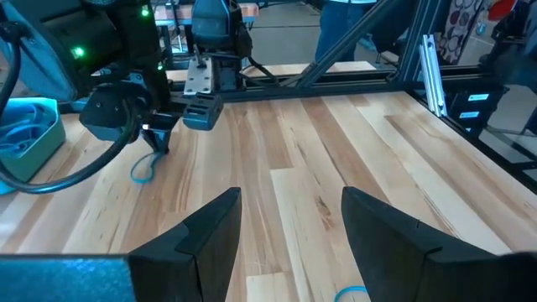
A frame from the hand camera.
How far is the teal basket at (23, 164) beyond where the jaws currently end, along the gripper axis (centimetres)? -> 21.2 cm
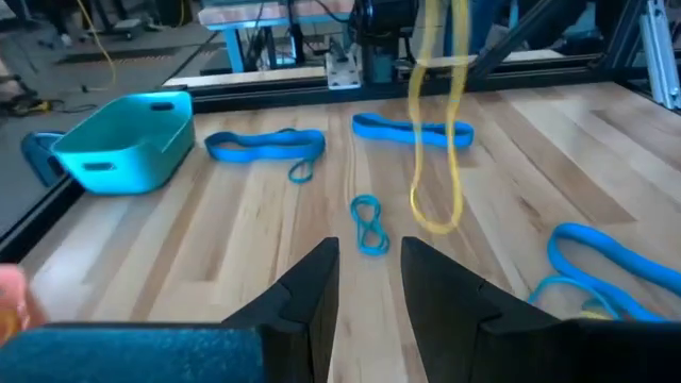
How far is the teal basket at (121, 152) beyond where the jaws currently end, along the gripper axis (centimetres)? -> 22.6 cm
